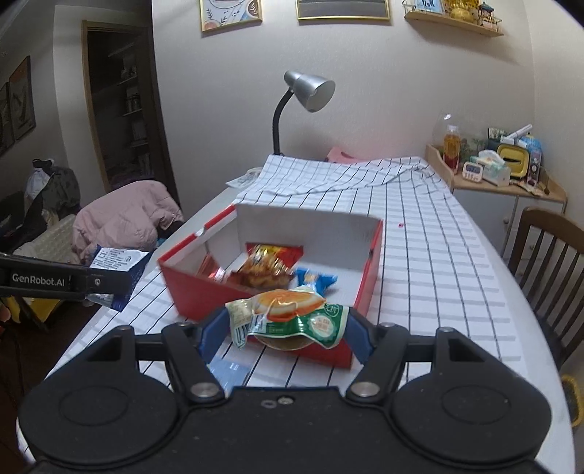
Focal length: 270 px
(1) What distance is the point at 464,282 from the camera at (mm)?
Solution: About 410 millimeters from the camera.
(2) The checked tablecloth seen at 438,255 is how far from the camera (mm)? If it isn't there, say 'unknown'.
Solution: It's 488 millimeters away.
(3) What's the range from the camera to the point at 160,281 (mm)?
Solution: The depth is 497 millimeters.
